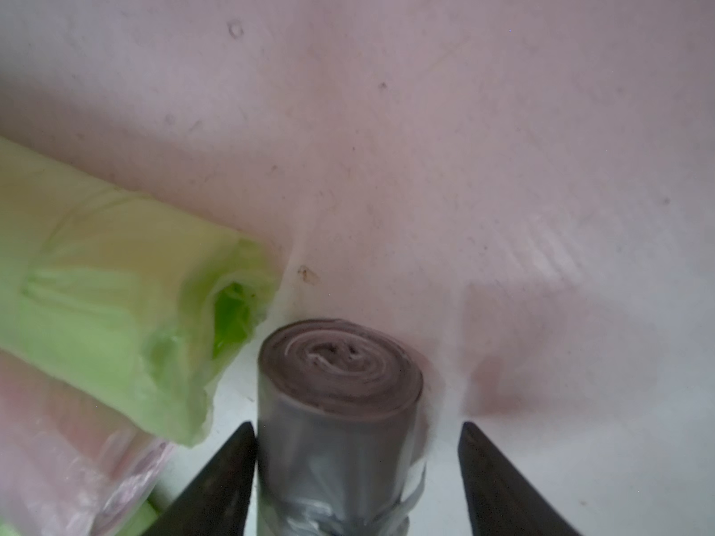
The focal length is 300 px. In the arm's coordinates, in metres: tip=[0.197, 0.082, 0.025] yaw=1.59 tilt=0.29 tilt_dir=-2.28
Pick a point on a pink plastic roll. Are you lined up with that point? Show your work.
Pink plastic roll: at (47, 454)
Spot straight below the gripper: (358, 439)
Error right in the picture ≈ -0.094 m
Error up in the picture ≈ -0.004 m
Picture right, in the arm's axes = (cos(yaw), sin(yaw)) = (cos(1.59), sin(1.59)) = (-0.019, 1.000)
Picture up, in the arm's axes = (-sin(yaw), cos(yaw)) = (-1.000, -0.019)
Move = error right × picture right + error up × picture up = -0.094 × (-0.019, 1.000) + (-0.004) × (-1.000, -0.019) = (0.006, -0.094) m
Target = tip + move = (0.197, 0.082) + (0.006, -0.094) = (0.203, -0.012) m
Distance to move = √(0.006² + (-0.094)²) = 0.094 m
Lined up (within 0.02 m)? 0.094 ≥ 0.02, so no
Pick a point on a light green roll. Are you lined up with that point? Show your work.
Light green roll: at (119, 291)
Spot straight below the gripper: (358, 439)
Error right in the picture ≈ -0.053 m
Error up in the picture ≈ 0.050 m
Picture right, in the arm's axes = (cos(yaw), sin(yaw)) = (cos(1.59), sin(1.59)) = (-0.019, 1.000)
Picture up, in the arm's axes = (-sin(yaw), cos(yaw)) = (-1.000, -0.019)
Move = error right × picture right + error up × picture up = -0.053 × (-0.019, 1.000) + 0.050 × (-1.000, -0.019) = (-0.049, -0.054) m
Target = tip + move = (0.197, 0.082) + (-0.049, -0.054) = (0.148, 0.028) m
Distance to move = √((-0.049)² + (-0.054)²) = 0.073 m
Lined up (within 0.02 m)? 0.073 ≥ 0.02, so no
